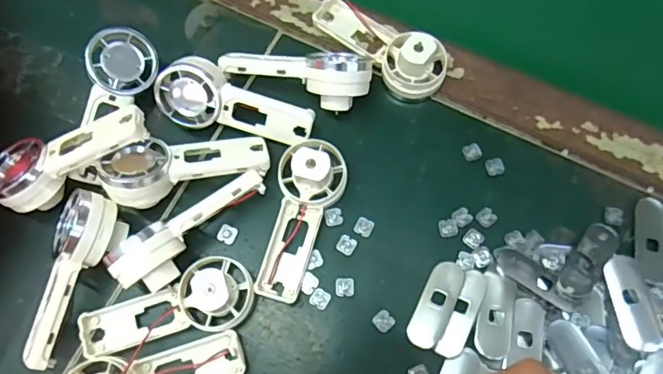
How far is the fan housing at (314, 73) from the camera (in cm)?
32.0
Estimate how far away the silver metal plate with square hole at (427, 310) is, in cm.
29.0
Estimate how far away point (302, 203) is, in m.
0.286
